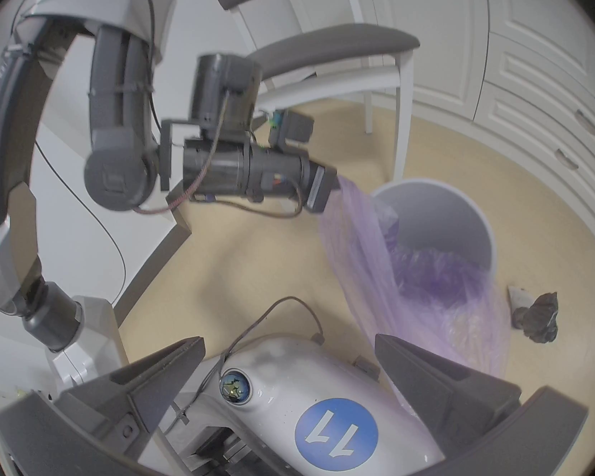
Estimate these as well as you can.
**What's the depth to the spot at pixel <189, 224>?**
80.3cm

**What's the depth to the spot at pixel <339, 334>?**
42.2cm

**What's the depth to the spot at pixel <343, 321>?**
43.5cm

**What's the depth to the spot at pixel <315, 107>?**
93.3cm

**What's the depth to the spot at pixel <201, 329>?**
54.2cm

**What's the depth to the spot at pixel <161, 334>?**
58.1cm

